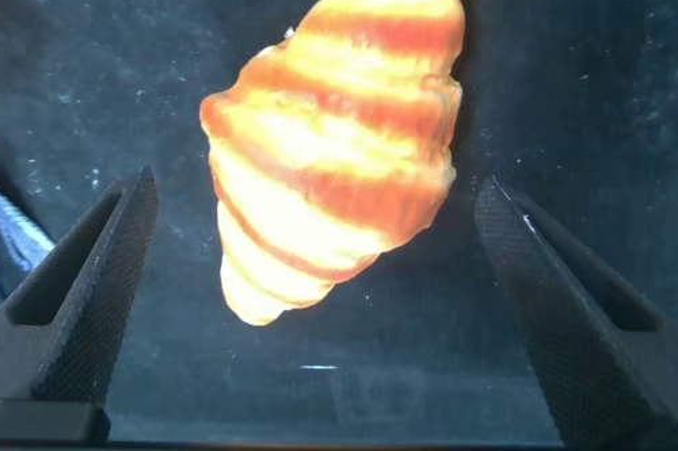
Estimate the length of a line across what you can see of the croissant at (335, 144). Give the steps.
Actual span ~ 7.3 cm
Edge pixels: (209, 144), (449, 144)
Span in the image = 449 - 209 = 240 px
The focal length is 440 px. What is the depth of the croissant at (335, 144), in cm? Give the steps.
Distance from the camera = focal length * actual span / span in the image = 440 * 7.3 / 240 = 13.4 cm
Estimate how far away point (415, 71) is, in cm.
12.1
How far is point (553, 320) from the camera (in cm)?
8.9
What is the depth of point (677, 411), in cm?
6.3
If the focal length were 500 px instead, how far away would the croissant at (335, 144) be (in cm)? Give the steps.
Distance from the camera = focal length * actual span / span in the image = 500 * 7.3 / 240 = 15.2 cm
